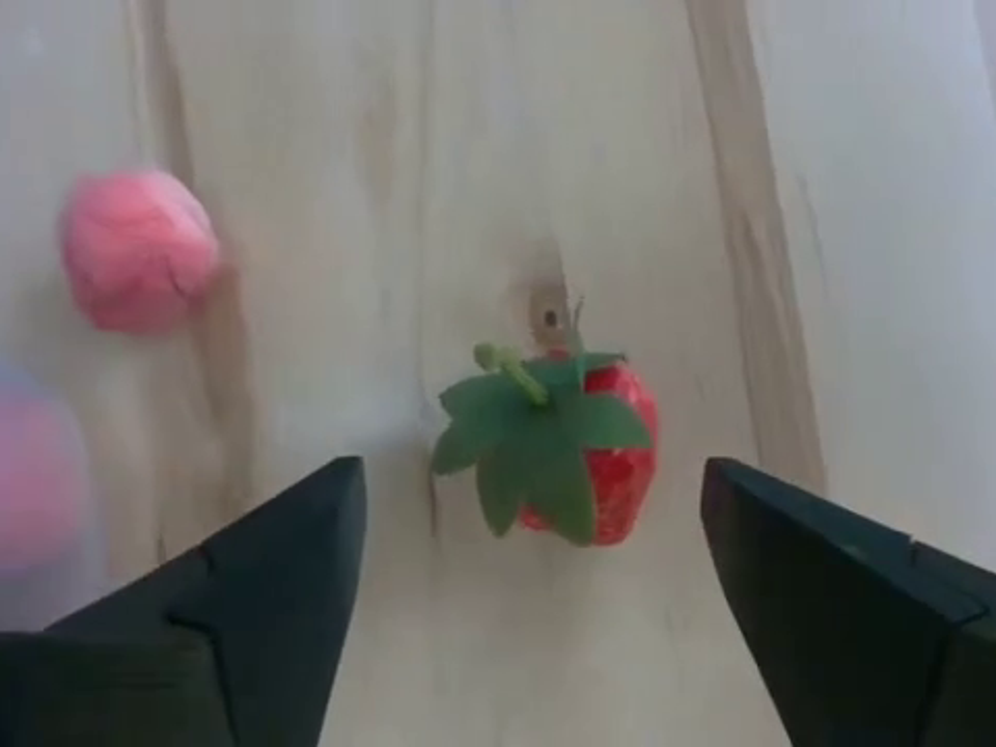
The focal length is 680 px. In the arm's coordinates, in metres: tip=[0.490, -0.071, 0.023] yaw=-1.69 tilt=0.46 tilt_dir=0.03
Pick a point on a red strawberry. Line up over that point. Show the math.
Red strawberry: pixel (559, 449)
Where the gripper would land: (553, 487)
Offset right in the picture ≈ 0.000 m
Offset up in the picture ≈ 0.006 m
Picture right, in the arm's axes = (cos(yaw), sin(yaw)) = (cos(-1.69), sin(-1.69)) = (-0.119, -0.993)
Picture up, in the arm's axes = (-sin(yaw), cos(yaw)) = (0.993, -0.119)
Move = offset right × picture right + offset up × picture up = 0.000 × (-0.119, -0.993) + 0.006 × (0.993, -0.119) = (0.006, -0.001) m
New position = tip + move = (0.490, -0.071) + (0.006, -0.001) = (0.496, -0.072) m
Distance to move = √(0.006² + (-0.001)²) = 0.006 m
Lined up before moving (within 0.02 m)? 0.006 < 0.02, so yes
